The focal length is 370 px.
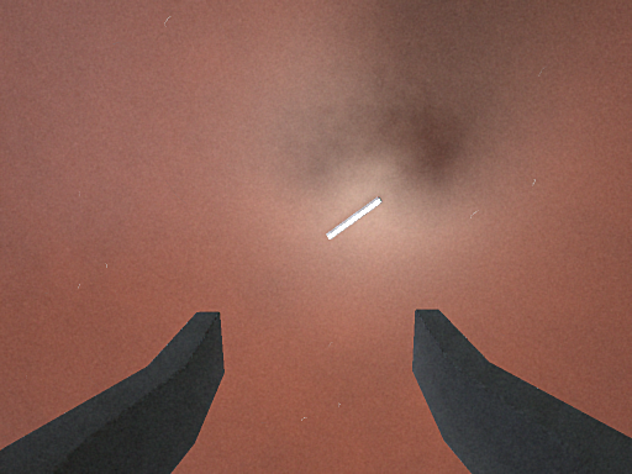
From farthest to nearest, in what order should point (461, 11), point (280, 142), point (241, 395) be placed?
1. point (241, 395)
2. point (280, 142)
3. point (461, 11)

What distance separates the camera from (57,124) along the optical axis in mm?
234

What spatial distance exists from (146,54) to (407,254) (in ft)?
0.631

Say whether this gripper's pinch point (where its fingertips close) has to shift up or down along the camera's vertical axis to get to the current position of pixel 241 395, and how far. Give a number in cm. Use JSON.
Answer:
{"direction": "down", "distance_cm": 9.4}

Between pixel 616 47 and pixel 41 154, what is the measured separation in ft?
1.094

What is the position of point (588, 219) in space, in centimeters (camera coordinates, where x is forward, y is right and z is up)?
(19.8, 14.7, 1.0)

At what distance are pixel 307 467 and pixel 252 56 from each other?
1.022 feet

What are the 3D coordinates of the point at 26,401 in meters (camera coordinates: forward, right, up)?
(0.343, -0.271, -0.155)

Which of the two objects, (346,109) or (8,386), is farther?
(8,386)

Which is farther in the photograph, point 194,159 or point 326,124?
point 194,159

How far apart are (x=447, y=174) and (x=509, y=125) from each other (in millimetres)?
38

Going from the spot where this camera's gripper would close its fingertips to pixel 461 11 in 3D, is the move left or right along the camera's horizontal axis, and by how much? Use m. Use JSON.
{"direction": "right", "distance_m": 0.069}

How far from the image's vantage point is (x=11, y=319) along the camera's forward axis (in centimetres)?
30.6

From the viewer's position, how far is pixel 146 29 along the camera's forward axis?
20.4 cm

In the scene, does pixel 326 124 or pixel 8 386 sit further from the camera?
pixel 8 386

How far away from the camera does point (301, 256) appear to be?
0.777 ft

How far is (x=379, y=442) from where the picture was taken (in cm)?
28.2

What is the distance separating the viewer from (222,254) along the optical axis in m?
0.247

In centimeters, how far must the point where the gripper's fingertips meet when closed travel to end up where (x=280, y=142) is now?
13.5

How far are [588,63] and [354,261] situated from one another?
15.4cm

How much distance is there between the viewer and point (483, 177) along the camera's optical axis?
200mm

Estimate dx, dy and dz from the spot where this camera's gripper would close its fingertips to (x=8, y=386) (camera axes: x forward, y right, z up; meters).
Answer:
(0.228, -0.287, -0.107)

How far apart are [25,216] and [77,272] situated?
0.053 metres

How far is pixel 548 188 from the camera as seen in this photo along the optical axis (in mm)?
196

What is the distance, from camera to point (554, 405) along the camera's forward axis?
66mm

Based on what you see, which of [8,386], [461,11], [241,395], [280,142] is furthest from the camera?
[8,386]

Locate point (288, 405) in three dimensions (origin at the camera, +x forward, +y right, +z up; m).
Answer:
(0.285, -0.022, -0.131)
